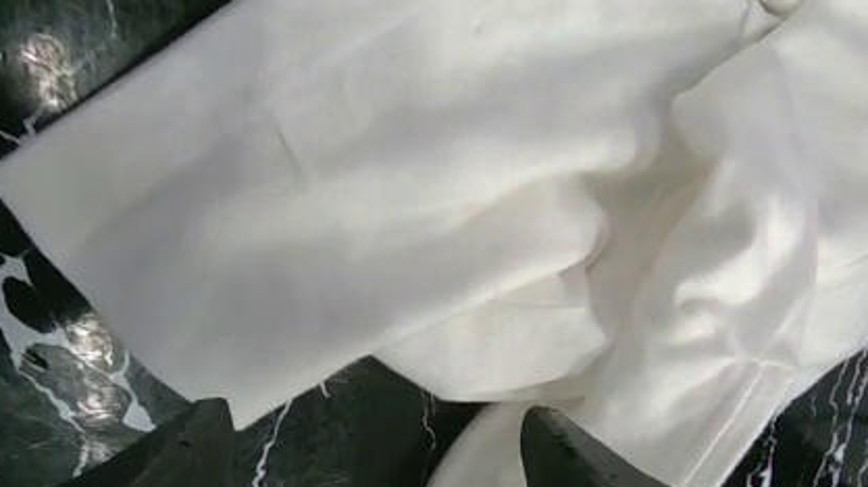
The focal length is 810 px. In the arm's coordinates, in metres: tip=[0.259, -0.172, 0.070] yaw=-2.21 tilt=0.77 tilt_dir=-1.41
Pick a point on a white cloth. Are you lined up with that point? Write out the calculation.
White cloth: pixel (615, 134)
Spot straight below the gripper: (279, 361)
Offset right in the picture ≈ 0.090 m
Offset up in the picture ≈ 0.046 m
Picture right, in the arm's axes = (cos(yaw), sin(yaw)) = (cos(-2.21), sin(-2.21)) = (-0.597, -0.803)
Picture up, in the arm's axes = (-sin(yaw), cos(yaw)) = (0.803, -0.597)
Move = offset right * picture right + offset up * picture up = 0.090 * (-0.597, -0.803) + 0.046 * (0.803, -0.597) = (-0.017, -0.100) m
Target = tip + move = (0.259, -0.172) + (-0.017, -0.100) = (0.242, -0.272) m
Distance to move = sqrt((-0.017)^2 + (-0.100)^2) = 0.101 m
Lined up (within 0.02 m)? 0.101 >= 0.02, so no
